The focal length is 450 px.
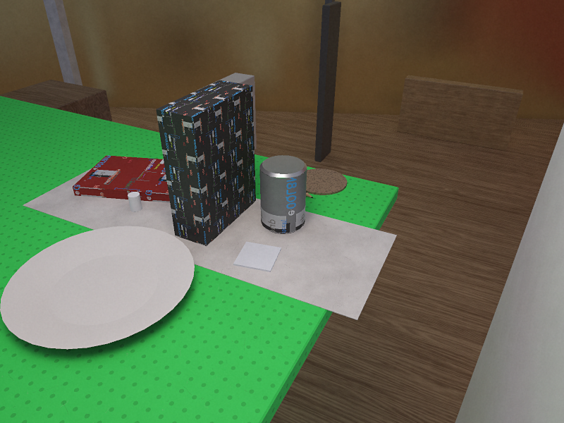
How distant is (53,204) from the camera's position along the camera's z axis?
802 mm

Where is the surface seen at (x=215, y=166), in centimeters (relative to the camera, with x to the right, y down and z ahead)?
(-9.9, -6.7, 66.4)

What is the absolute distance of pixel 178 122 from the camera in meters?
0.60

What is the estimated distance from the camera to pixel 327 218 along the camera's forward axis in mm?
771

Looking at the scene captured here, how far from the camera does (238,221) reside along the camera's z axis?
2.499 feet

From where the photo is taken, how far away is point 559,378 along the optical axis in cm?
35.1

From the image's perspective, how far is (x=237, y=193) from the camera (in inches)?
29.44

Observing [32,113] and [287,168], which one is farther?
[32,113]

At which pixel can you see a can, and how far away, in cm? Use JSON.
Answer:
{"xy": [283, 194], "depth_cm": 68.5}

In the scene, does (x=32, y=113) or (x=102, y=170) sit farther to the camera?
(x=32, y=113)

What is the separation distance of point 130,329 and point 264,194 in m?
0.28

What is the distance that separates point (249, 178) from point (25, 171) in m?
0.49

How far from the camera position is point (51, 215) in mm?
775

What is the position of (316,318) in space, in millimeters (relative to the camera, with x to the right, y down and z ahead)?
(45, 137, 575)

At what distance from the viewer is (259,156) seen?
3.205ft

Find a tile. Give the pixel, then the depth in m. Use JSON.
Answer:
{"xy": [257, 256], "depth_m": 0.674}

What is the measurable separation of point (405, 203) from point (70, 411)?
7.656 ft

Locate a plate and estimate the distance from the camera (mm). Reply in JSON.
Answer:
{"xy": [97, 287], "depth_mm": 615}

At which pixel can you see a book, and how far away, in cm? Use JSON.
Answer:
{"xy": [125, 179], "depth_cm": 84.5}

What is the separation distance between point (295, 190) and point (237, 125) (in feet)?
0.44

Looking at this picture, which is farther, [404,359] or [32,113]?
[404,359]
